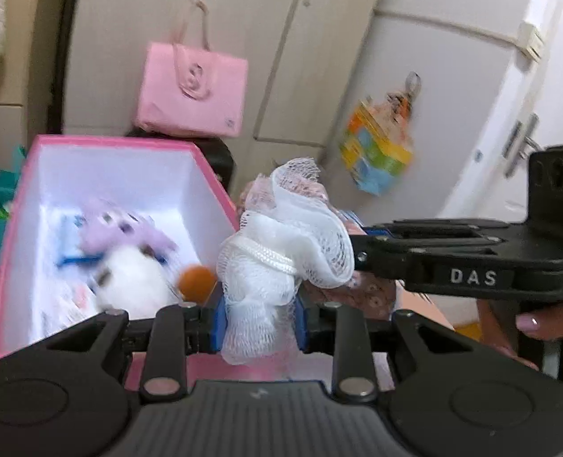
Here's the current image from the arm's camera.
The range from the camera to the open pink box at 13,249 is 0.192 m.
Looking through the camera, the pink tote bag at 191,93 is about 0.903 m away.
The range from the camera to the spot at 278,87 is 1.153 m.
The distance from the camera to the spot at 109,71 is 0.840 m.
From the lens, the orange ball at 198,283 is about 0.329 m away.
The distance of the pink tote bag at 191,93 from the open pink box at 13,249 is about 0.827 m.
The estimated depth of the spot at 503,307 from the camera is 0.172 m.
